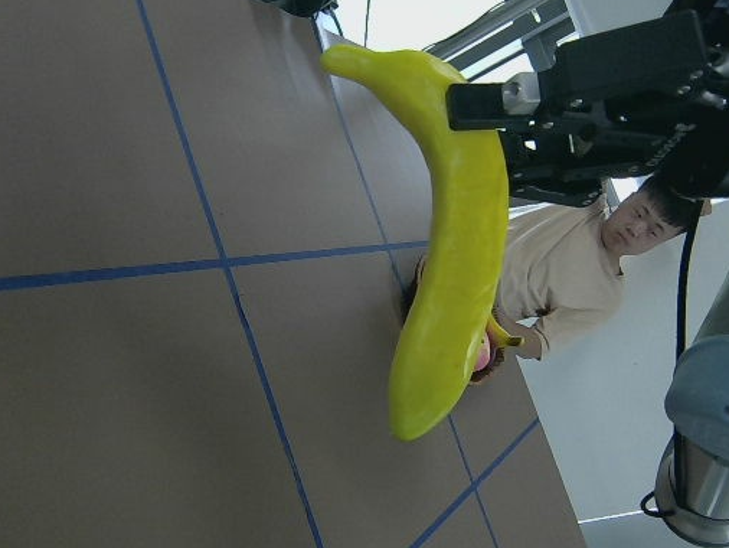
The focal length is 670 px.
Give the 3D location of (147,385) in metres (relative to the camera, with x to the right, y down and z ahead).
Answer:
(-0.194, 0.100, 0.586)

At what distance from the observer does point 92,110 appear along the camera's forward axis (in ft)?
2.125

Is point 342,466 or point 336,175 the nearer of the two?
point 342,466

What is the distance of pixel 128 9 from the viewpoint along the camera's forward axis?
2.458 ft

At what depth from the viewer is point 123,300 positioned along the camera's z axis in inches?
23.46

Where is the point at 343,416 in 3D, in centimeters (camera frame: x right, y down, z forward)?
(-2.6, 17.7, 82.9)

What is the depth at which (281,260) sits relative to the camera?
0.832 m

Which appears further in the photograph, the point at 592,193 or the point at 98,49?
the point at 98,49

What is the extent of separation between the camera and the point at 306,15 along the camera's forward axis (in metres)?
1.142

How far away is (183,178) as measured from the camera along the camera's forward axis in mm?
727

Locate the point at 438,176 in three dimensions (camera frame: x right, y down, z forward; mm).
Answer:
(41, -53, 372)

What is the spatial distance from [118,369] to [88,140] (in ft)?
0.735

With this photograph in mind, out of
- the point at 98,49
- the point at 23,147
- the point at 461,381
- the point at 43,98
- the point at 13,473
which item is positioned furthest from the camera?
the point at 98,49

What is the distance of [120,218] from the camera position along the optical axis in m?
0.629

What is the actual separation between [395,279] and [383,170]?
0.220 metres

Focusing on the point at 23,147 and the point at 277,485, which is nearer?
the point at 23,147

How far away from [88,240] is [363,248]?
50.7cm

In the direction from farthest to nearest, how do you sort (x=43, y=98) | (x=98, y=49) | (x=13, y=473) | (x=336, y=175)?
(x=336, y=175)
(x=98, y=49)
(x=43, y=98)
(x=13, y=473)

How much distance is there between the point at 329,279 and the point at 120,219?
0.344 metres

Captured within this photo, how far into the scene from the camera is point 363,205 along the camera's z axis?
3.551 ft

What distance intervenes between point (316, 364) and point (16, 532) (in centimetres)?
42.0

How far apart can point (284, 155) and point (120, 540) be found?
1.853ft

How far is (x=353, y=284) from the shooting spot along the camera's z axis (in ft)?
3.169
